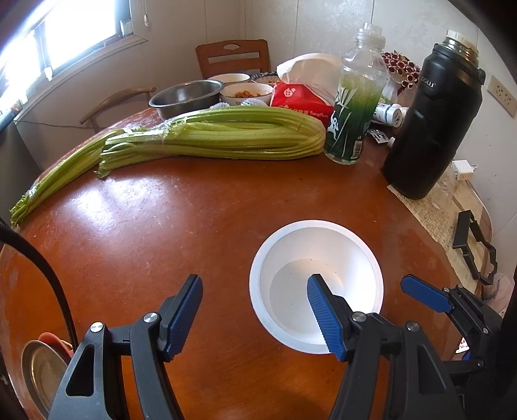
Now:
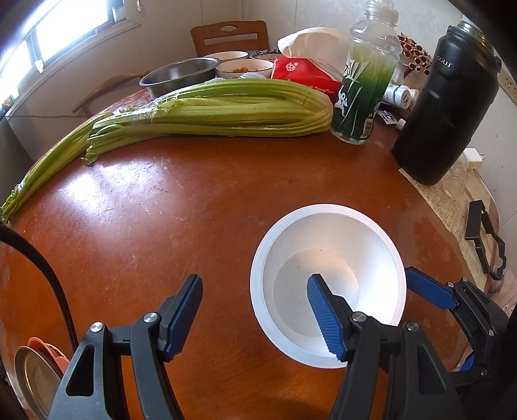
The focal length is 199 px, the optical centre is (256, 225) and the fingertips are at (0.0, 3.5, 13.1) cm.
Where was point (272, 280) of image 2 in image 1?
[268, 283]
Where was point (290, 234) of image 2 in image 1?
[283, 245]
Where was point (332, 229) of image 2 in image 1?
[321, 241]
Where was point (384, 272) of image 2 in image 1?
[364, 280]
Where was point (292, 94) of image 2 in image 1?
[288, 121]
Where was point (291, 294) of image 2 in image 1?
[284, 296]
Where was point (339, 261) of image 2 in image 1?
[327, 269]
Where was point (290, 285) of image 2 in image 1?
[284, 288]
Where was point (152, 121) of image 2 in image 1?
[163, 142]
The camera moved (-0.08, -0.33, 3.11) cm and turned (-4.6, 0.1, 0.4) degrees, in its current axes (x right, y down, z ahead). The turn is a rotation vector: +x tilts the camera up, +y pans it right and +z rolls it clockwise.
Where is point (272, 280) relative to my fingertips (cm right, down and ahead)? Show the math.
Match in image 1: (268, 283)
Lens distortion: small
With the camera's turn undone = (268, 283) rotated by (4.6, -0.1, -0.4) degrees = (268, 266)
Disparity in y = 266 − 280 = -14 px
Pixels from centre = 266 − 225 = 41 px
Depth = (focal length × move down − pixels from centre × move ahead) ÷ disparity = (199 × (-0.33) − 41 × 3.11) ÷ (-14) = (-65.67 − 127.51) ÷ (-14) = -193.18 ÷ (-14) = 13.8 cm
Right of the camera = (x − centre x) × depth ÷ focal length = (272 − 256) × 13.8 ÷ 199 = 1.1 cm
Down from the camera = (y − centre y) × depth ÷ focal length = (280 − 225) × 13.8 ÷ 199 = 3.8 cm
From the fingertips = (right, down, depth) − fingertips = (1.1, 3.8, 13.8) − (0.0, 3.5, 13.1) = (1.1, 0.3, 0.7) cm
Would closing now pinch that exact spot? maybe
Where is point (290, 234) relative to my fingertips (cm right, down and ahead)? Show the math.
Match in image 1: (283, 245)
Lens distortion: small
With the camera's turn undone = (283, 245) rotated by (4.6, -0.1, -0.4) degrees = (283, 229)
Disparity in x = 283 − 290 = -7 px, too small to triangulate
Estimated depth ≈ 13.6 cm
Right of the camera = (x − centre x) × depth ÷ focal length = (290 − 256) × 13.6 ÷ 199 = 2.3 cm
Down from the camera = (y − centre y) × depth ÷ focal length = (234 − 225) × 13.6 ÷ 199 = 0.6 cm
From the fingertips = (right, down, depth) − fingertips = (2.3, 0.6, 13.6) − (0.0, 3.5, 13.1) = (2.3, -2.9, 0.5) cm
Would closing now pinch that exact spot? no
